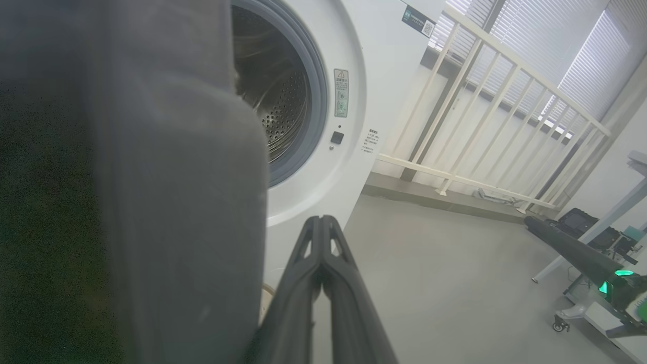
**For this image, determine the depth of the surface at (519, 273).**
~121.0 cm

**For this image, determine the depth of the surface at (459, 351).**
~71.1 cm

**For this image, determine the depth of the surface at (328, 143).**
~47.9 cm

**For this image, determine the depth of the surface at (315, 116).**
~44.2 cm

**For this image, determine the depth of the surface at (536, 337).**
~85.5 cm

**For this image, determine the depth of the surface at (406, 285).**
~88.3 cm

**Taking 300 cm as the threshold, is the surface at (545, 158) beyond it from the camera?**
no

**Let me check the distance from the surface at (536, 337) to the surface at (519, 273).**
~42.2 cm

